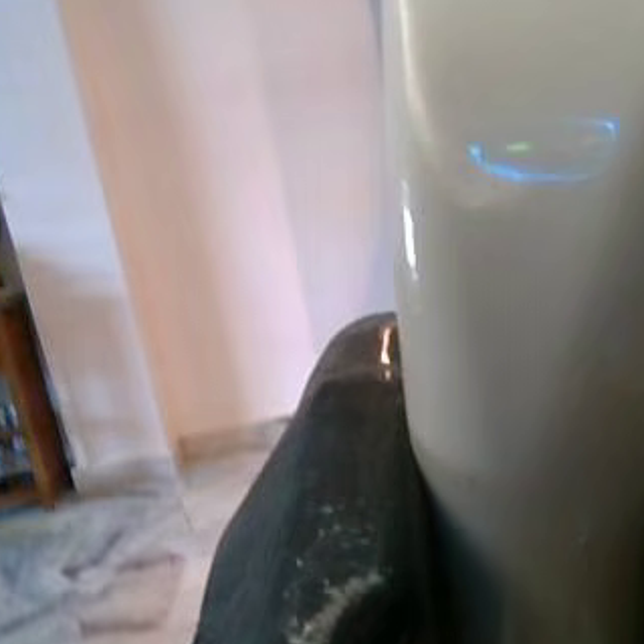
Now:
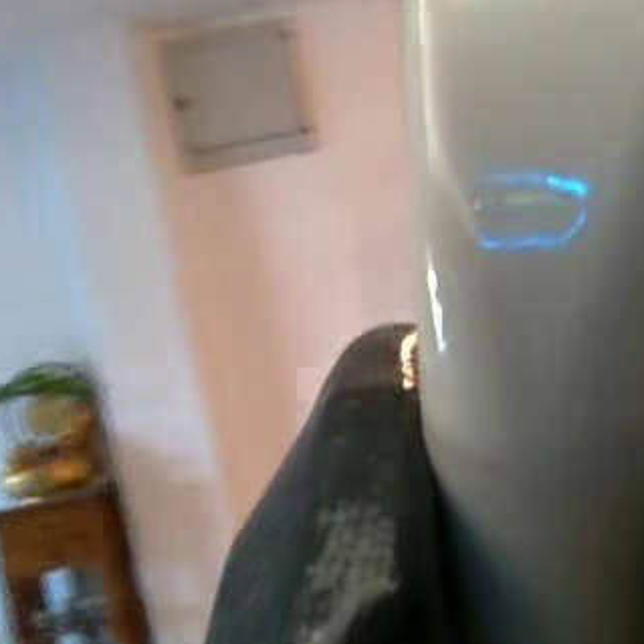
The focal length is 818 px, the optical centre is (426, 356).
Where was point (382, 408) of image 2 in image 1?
on the gripper
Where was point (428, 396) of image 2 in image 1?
moved
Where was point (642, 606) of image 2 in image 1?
on the gripper
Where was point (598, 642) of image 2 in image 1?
on the gripper
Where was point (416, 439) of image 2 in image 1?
on the gripper
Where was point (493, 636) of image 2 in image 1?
on the gripper
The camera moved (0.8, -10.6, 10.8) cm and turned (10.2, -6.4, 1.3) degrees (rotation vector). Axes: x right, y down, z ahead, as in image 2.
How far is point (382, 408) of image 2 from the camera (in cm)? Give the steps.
Match in image 1: it moves with the camera, so can't triangulate
Depth by eye ≈ 6.8 cm
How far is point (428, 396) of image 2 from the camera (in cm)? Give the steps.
Match in image 1: it moved, so can't triangulate
Depth by eye ≈ 6.4 cm
